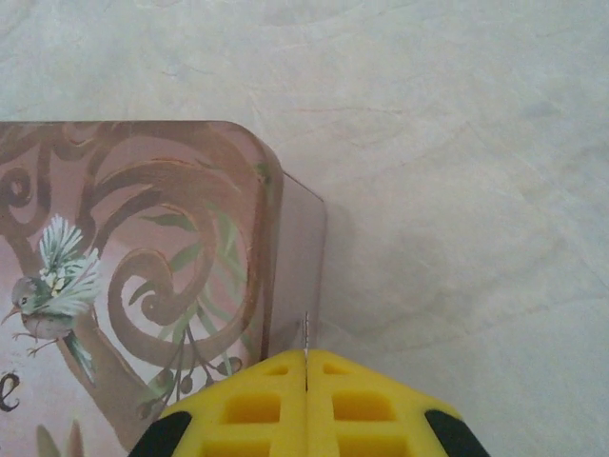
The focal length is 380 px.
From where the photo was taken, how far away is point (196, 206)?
0.09 meters

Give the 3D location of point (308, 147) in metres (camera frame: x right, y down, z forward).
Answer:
(0.004, -0.039, 0.175)

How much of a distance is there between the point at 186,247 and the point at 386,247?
96 millimetres

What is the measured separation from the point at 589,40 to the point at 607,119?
0.107ft

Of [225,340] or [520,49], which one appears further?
[520,49]

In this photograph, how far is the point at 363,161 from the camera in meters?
0.17

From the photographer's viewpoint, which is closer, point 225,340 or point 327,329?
point 225,340

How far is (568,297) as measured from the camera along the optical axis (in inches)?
5.63

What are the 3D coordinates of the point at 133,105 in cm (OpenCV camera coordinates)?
(-9.1, -6.8, 20.3)

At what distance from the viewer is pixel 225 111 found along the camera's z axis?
18.7cm

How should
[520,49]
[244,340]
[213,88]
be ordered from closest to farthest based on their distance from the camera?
[244,340]
[520,49]
[213,88]

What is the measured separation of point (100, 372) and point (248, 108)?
0.436ft

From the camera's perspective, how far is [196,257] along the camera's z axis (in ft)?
0.30

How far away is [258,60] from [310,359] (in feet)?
0.50

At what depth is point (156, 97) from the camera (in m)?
0.20

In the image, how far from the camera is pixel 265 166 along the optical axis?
0.298ft

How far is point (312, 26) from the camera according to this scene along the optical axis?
0.585 feet
